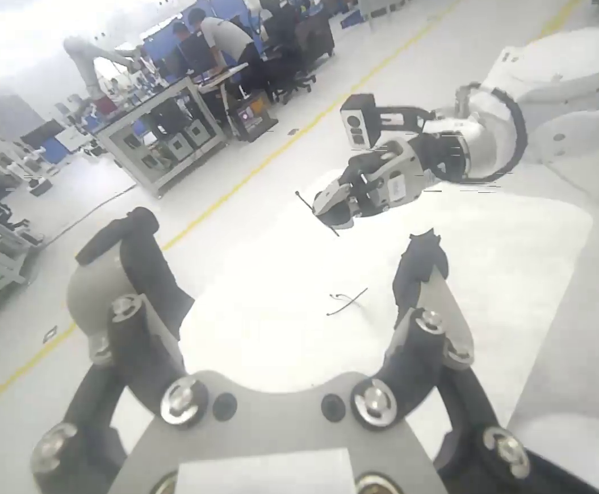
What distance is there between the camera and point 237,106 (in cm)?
297.1

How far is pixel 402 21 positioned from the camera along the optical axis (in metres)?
3.781

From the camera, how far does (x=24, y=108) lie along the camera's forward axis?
4136 mm

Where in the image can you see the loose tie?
(347, 301)

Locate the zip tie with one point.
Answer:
[305, 202]

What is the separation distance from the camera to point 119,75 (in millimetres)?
2991

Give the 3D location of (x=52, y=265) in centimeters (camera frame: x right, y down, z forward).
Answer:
(-306.7, 21.2, 295.0)

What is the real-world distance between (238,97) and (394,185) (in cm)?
349.4

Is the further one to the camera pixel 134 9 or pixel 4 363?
pixel 134 9

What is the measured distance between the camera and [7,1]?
351.7cm

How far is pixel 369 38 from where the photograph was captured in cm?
388.6

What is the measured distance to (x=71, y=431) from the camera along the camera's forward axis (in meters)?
0.064

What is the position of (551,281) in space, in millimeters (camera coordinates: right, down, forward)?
(375, 47, 414)

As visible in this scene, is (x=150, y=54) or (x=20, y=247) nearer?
(x=150, y=54)

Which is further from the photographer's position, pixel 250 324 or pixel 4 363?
pixel 4 363

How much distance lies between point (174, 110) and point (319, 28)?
2605 millimetres

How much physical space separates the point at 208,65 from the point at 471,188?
3418 mm

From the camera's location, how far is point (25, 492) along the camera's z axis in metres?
1.282

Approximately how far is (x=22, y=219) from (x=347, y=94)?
5889mm
